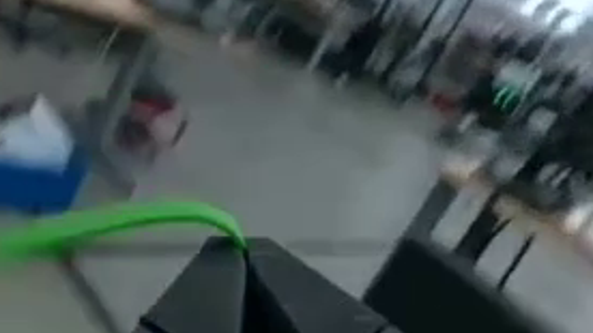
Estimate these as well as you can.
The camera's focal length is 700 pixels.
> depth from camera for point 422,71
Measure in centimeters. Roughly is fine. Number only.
568
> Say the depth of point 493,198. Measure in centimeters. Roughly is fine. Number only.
245
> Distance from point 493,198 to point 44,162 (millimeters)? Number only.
1541
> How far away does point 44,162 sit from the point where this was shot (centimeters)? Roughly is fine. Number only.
239
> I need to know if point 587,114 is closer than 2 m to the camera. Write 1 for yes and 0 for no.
0
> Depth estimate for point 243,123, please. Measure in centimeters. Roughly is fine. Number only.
467
